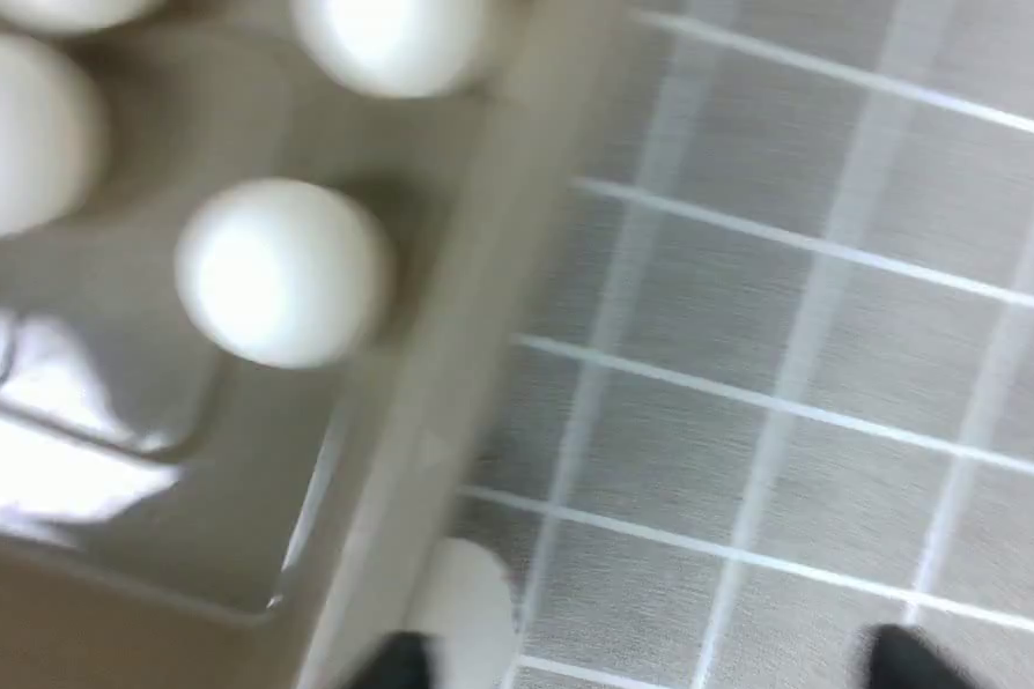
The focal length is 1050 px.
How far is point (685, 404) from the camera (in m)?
0.26
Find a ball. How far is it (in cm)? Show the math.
Pixel: (285, 252)
Endpoints: (259, 362), (304, 182)
Size in pixels = √((304 − 259)² + (362 − 182)²) = 186 px
Real size ≈ 3.9 cm
Depth = focal length × real size ÷ size in pixels = 1050 × 3.9 ÷ 186 = 22.0 cm
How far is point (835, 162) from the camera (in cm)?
25.0
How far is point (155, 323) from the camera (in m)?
0.25
